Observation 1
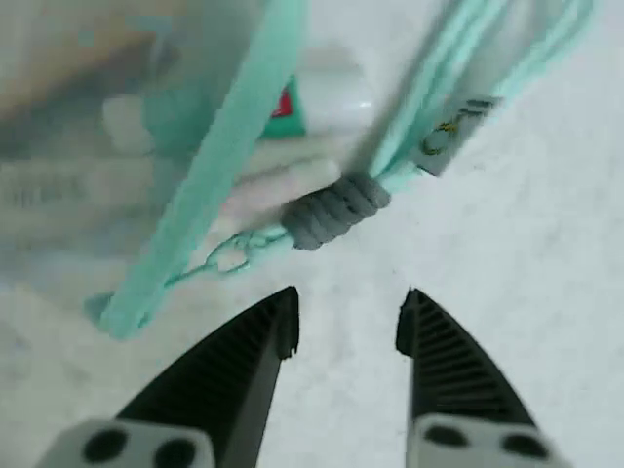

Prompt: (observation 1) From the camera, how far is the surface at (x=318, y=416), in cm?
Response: 22.3 centimeters

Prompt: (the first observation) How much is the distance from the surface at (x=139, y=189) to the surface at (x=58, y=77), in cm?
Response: 4.8 centimeters

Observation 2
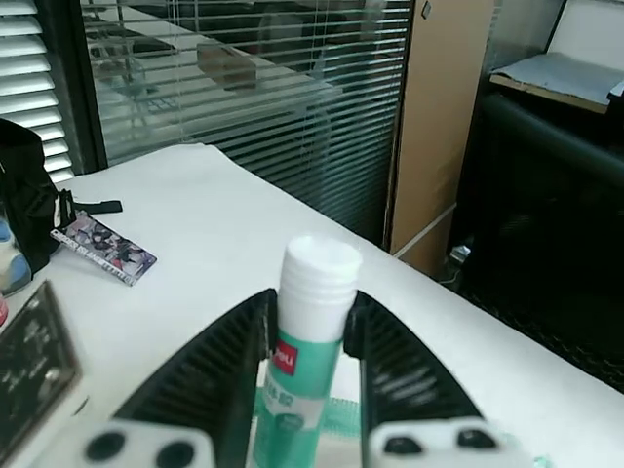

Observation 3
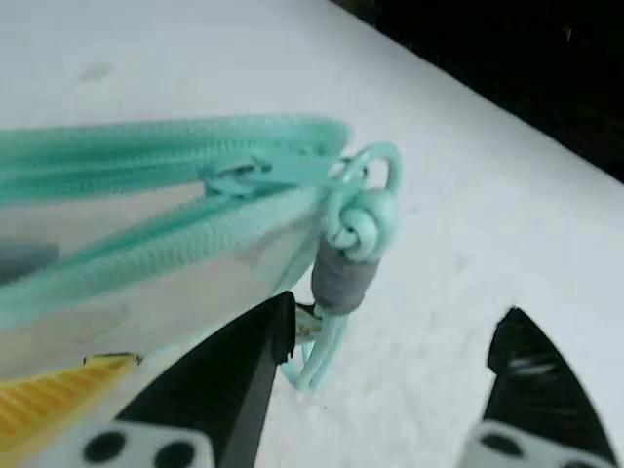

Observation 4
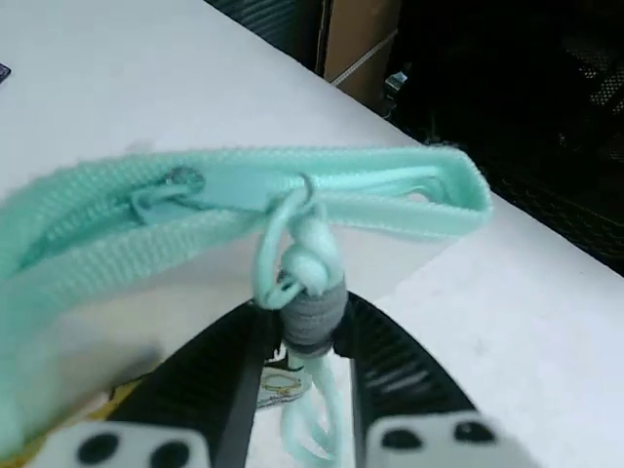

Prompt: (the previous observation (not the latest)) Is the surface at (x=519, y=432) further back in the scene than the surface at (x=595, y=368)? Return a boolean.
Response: False

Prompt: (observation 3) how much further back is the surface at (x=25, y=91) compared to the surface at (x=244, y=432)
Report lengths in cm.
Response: 24.6 centimeters

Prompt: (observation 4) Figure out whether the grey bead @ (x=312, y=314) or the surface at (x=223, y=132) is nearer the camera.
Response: The grey bead @ (x=312, y=314)

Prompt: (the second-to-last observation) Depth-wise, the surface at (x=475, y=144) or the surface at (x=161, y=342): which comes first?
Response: The surface at (x=161, y=342)

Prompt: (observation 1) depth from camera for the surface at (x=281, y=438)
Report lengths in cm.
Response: 22.3 centimeters

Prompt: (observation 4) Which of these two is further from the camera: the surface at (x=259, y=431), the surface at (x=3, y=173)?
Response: The surface at (x=3, y=173)

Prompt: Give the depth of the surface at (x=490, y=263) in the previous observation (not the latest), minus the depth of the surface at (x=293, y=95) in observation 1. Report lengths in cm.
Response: 18.1 centimeters

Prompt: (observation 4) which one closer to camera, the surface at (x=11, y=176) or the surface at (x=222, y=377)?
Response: The surface at (x=222, y=377)

